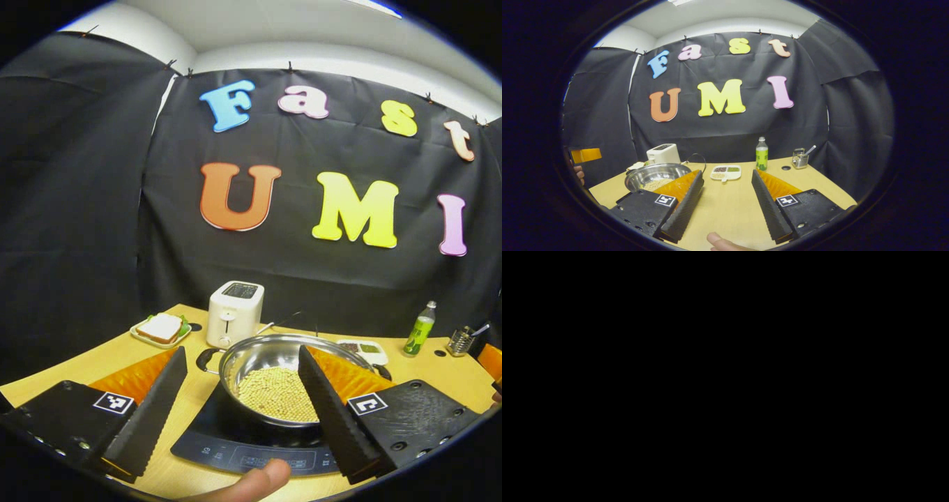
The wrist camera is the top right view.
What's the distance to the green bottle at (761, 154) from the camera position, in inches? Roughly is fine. The depth is 20 in.
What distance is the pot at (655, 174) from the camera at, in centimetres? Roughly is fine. About 41 cm from the camera.
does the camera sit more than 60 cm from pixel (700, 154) yes
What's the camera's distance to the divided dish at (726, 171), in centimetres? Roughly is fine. Roughly 54 cm.
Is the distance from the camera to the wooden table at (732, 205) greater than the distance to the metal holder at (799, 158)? no
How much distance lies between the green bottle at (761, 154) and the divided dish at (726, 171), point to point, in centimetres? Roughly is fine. That's roughly 21 cm.
